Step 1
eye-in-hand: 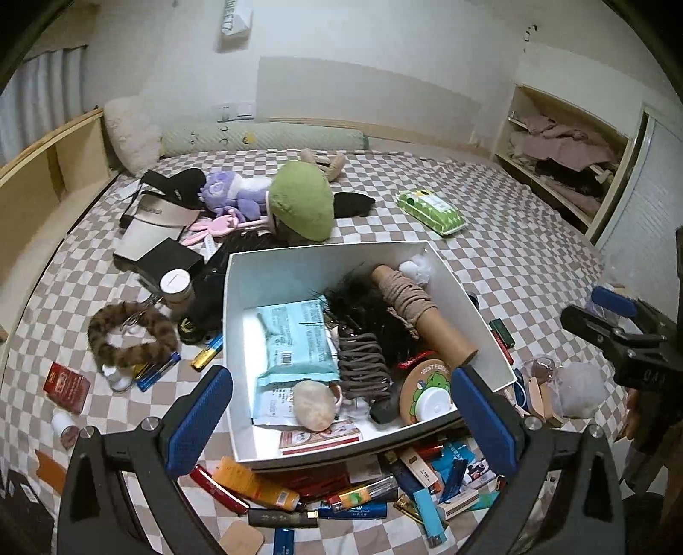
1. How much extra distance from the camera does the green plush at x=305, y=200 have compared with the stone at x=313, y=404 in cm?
19.3 centimetres
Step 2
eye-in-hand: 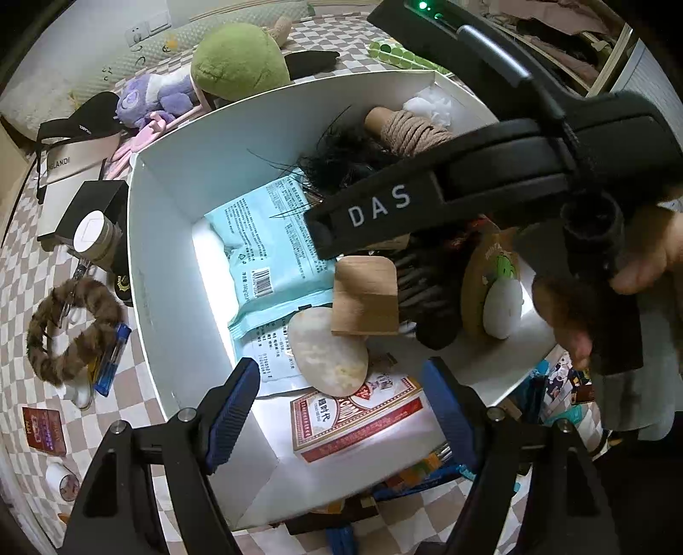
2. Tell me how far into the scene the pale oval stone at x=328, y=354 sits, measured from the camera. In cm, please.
16.6 centimetres
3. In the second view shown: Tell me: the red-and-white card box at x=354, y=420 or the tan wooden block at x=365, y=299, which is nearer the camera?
the red-and-white card box
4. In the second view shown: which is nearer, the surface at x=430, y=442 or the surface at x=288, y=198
the surface at x=430, y=442
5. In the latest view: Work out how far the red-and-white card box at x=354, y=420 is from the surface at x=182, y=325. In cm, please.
12.8 centimetres
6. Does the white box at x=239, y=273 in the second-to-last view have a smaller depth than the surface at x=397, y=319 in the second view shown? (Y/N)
N
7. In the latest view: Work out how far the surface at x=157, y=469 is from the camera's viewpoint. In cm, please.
16.5 centimetres
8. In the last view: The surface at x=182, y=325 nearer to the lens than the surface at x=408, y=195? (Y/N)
N
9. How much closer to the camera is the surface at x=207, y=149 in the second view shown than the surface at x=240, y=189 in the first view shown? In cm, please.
38.5 centimetres
